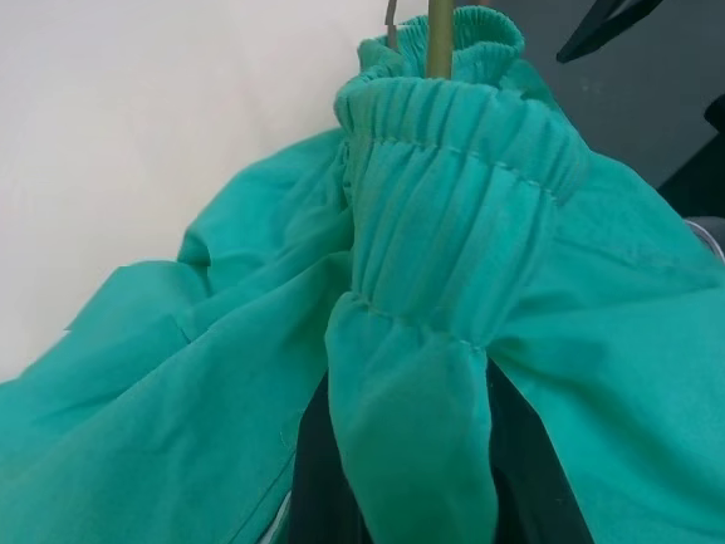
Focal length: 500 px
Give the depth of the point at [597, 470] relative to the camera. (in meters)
~0.10 m
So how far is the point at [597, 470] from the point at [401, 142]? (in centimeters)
~7 cm
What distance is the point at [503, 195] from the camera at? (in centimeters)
~6 cm
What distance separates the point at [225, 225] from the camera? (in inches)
~6 in
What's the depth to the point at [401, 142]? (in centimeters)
~7 cm
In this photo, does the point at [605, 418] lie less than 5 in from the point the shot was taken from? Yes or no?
yes
